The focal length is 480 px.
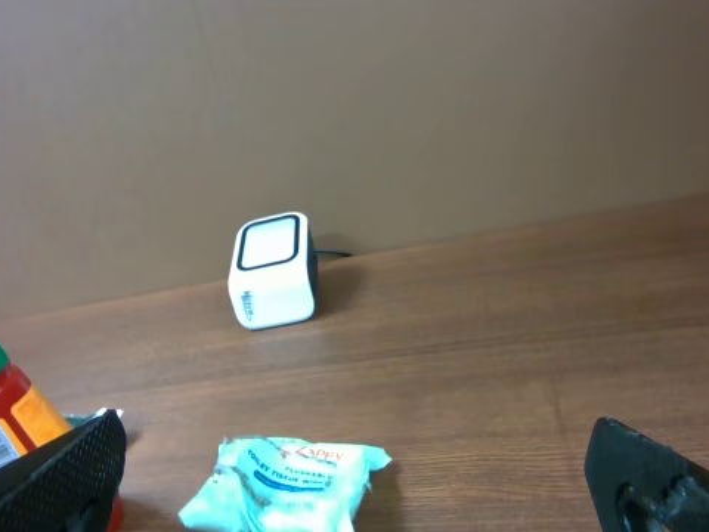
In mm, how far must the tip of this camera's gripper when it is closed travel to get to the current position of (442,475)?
237

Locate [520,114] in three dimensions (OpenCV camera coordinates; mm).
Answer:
(190, -173, 544)

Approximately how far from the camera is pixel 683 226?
1.661 feet

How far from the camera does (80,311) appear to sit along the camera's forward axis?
705 mm

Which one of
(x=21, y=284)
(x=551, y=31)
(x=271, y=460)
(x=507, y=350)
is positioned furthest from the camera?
(x=21, y=284)

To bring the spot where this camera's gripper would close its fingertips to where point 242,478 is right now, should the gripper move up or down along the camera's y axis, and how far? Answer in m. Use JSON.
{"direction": "down", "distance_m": 0.093}

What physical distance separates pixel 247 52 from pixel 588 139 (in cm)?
40.4

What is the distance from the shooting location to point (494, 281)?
50.0 centimetres

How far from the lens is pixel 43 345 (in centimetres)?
63.0

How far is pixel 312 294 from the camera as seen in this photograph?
0.511 m

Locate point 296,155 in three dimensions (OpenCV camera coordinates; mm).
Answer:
(-72, -136, 592)

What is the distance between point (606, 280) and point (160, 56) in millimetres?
541

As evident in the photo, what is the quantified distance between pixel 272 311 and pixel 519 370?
261 mm

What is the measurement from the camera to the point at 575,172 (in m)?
0.568

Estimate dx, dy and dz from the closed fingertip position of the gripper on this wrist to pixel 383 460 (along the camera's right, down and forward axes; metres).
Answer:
(0.019, 0.092, 0.218)

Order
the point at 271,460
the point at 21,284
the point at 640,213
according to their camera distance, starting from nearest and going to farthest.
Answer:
1. the point at 271,460
2. the point at 640,213
3. the point at 21,284

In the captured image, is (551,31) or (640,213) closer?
(551,31)

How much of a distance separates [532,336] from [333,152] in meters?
0.322

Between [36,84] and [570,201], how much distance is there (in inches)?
26.45

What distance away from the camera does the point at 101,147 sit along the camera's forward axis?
612 mm

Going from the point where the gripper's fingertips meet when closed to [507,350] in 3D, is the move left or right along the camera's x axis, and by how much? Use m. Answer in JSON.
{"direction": "right", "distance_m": 0.127}

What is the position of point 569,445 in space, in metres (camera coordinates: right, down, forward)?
(0.136, 0.113, 0.300)

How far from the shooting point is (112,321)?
64.4 centimetres

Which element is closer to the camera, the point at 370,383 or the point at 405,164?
the point at 370,383

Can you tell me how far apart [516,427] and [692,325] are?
172 millimetres

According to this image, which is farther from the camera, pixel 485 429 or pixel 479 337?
pixel 479 337

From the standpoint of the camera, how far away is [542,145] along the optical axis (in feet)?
1.829
